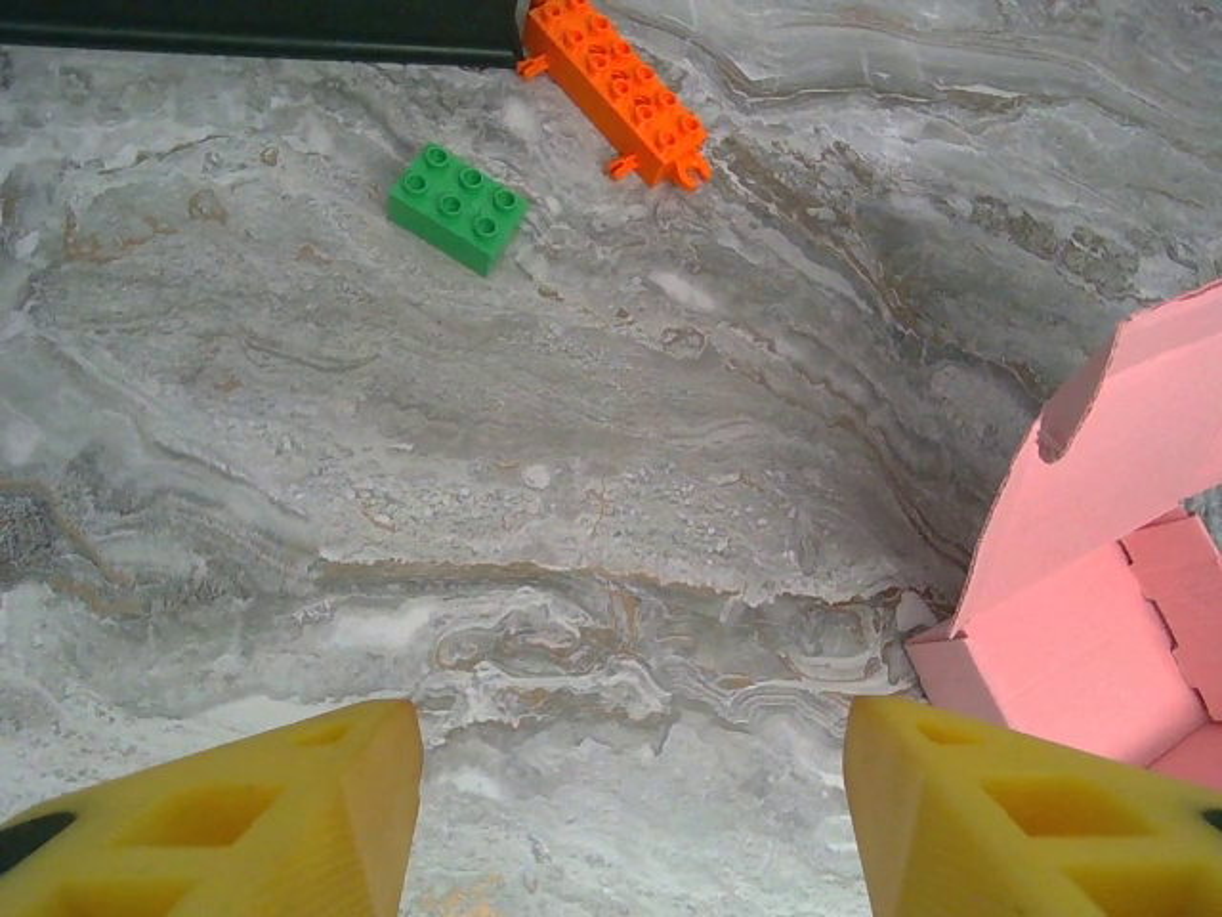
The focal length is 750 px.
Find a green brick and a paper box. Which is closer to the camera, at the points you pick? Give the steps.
Green brick: pixel (443, 199), depth ≈ 30.0 cm
Paper box: pixel (1079, 640), depth ≈ 35.6 cm
Comparison: 30.0 < 35.6
Answer: green brick
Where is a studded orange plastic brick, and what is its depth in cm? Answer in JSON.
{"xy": [575, 46], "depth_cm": 34.4}
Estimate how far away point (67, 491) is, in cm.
25.3
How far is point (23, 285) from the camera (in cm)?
26.7
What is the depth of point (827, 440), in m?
0.348
